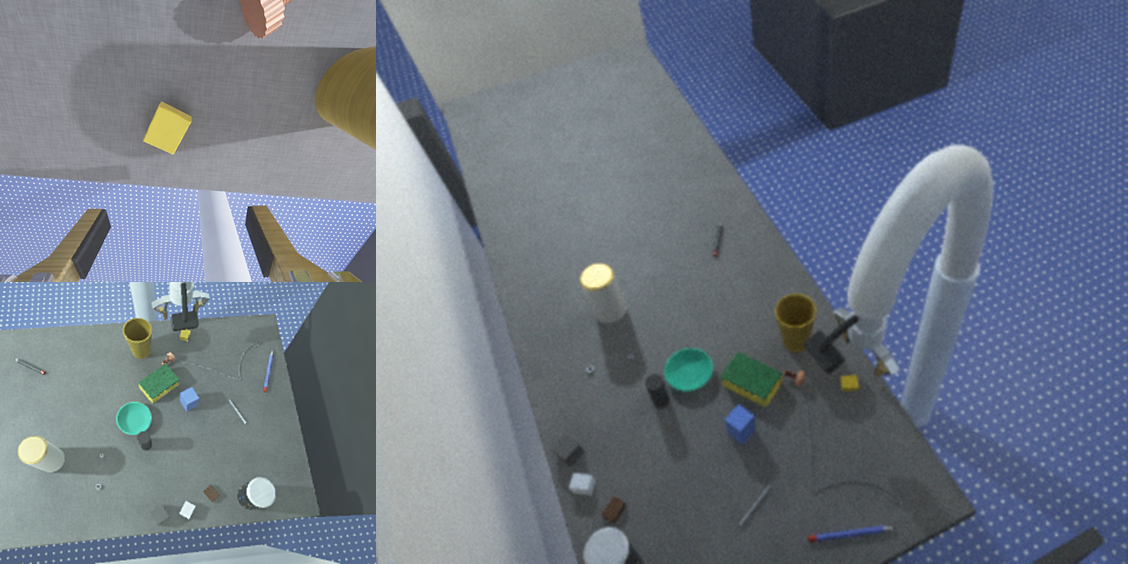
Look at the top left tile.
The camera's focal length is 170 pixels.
**Question:** what depth is point (191, 237) at
**Answer:** roughly 46.0 inches

**Question:** For this photo, is the block @ (167, 128) or point (375, 198) closer to the camera?
**Answer:** the block @ (167, 128)

**Question:** In this picture, how far from the camera is point (131, 55)?
**Answer:** roughly 4.6 inches

**Question:** Which is at a greater distance from the camera, point (176, 252) or point (98, 162)?
**Answer:** point (176, 252)

**Question:** Tell me by how much point (61, 205) is farther from the camera than point (314, 54).
**Answer:** roughly 36.8 inches

**Question:** Checking: how far is point (191, 237) from the block @ (167, 128)?
**Answer:** roughly 48.9 inches

